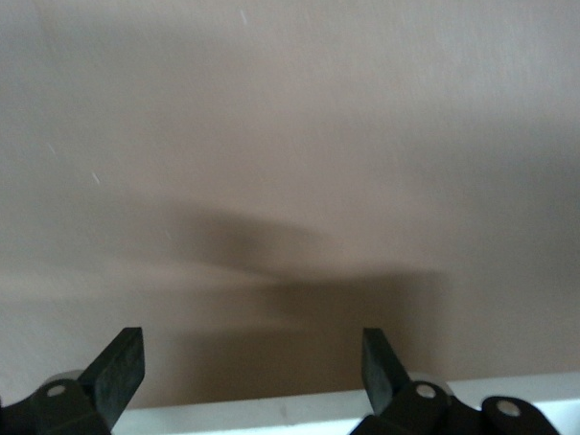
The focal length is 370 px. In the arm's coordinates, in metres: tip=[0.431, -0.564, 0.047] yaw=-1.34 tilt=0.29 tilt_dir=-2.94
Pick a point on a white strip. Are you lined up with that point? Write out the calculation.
White strip: pixel (254, 411)
Spot straight below the gripper: (259, 281)
Error right in the image ≈ 0.001 m
Error up in the image ≈ -0.023 m
Image right, in the arm's axes = (cos(yaw), sin(yaw)) = (cos(-1.34), sin(-1.34)) = (0.229, -0.973)
Image up, in the arm's axes = (-sin(yaw), cos(yaw)) = (0.973, 0.229)
Move = error right × image right + error up × image up = 0.001 × (0.229, -0.973) + (-0.023) × (0.973, 0.229) = (-0.022, -0.006) m
Target = tip + move = (0.431, -0.564) + (-0.022, -0.006) = (0.409, -0.570) m
Distance to move = √((-0.022)² + (-0.006)²) = 0.023 m
Lined up (within 0.02 m)? 0.023 ≥ 0.02, so no
